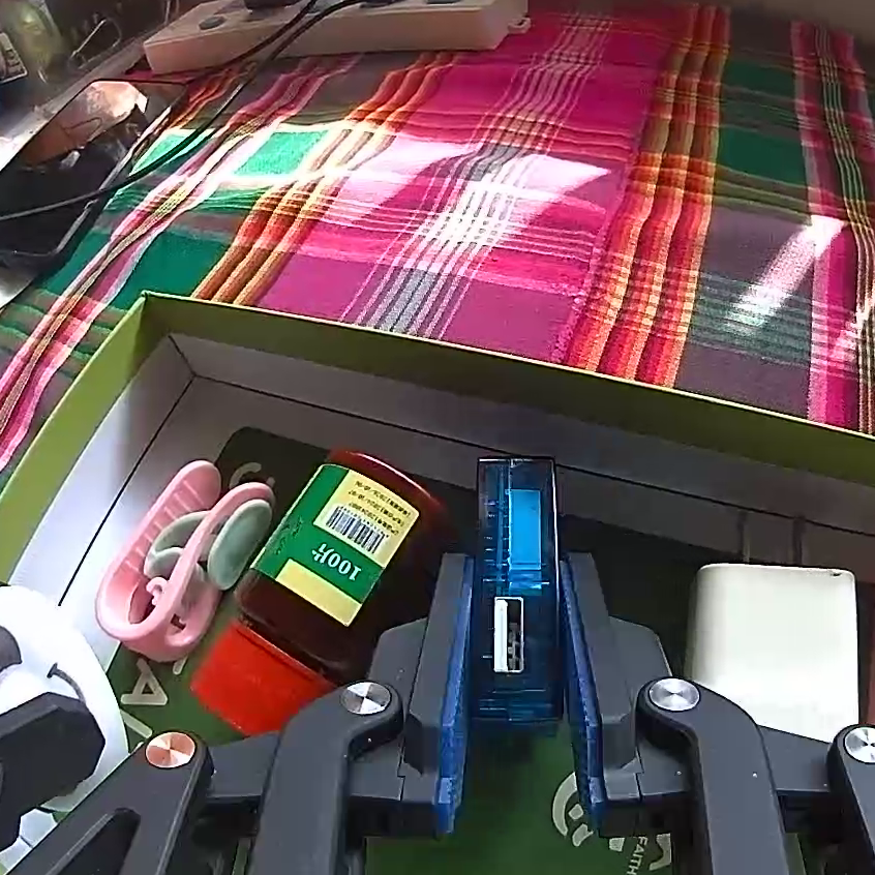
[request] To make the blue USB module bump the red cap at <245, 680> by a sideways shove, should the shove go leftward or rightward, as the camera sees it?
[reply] Leftward.
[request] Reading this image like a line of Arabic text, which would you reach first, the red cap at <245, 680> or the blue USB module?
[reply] The blue USB module.
